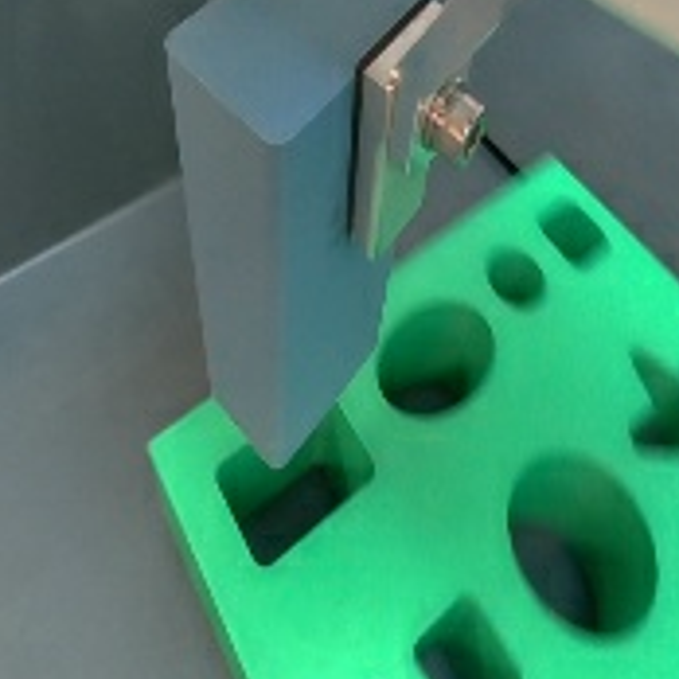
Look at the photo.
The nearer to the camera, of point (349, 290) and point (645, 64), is point (349, 290).
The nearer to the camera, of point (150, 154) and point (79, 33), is point (79, 33).
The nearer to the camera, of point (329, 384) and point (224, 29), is point (224, 29).
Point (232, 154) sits 0.113 m from the camera.
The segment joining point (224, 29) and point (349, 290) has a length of 0.062 m.
